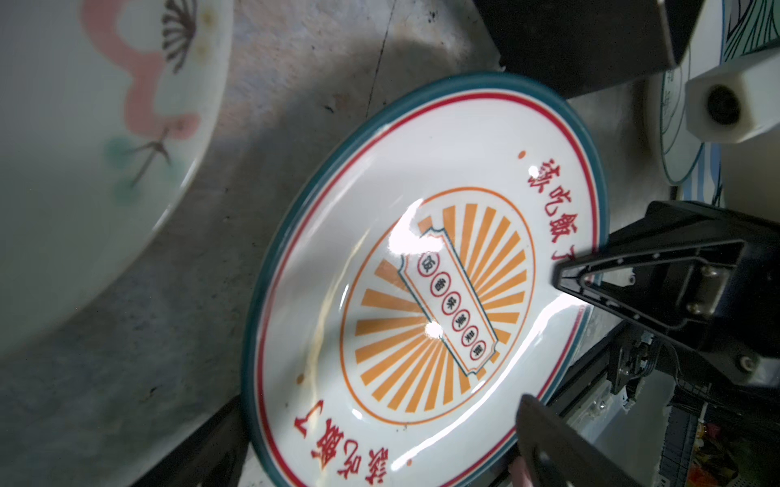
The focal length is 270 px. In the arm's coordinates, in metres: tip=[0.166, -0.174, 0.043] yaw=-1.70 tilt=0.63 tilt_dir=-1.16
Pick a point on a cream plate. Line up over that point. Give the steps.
Cream plate: pixel (410, 310)
Where the gripper would land: (349, 371)
Offset right in the image ~ 0.032 m
Offset up in the image ~ 0.018 m
Image right, in the arm's axes = (cos(yaw), sin(yaw)) = (cos(-1.70), sin(-1.70)) = (-0.129, -0.992)
Image up, in the arm's axes = (-sin(yaw), cos(yaw)) = (0.992, -0.129)
Move = offset right * image right + offset up * image up = 0.032 * (-0.129, -0.992) + 0.018 * (0.992, -0.129) = (0.014, -0.034) m
Target = tip + move = (0.166, -0.174) + (0.014, -0.034) = (0.180, -0.208) m
Length of the move = sqrt(0.014**2 + (-0.034)**2) = 0.037 m
Lined up before the move (within 0.02 m)? 0.037 >= 0.02, so no
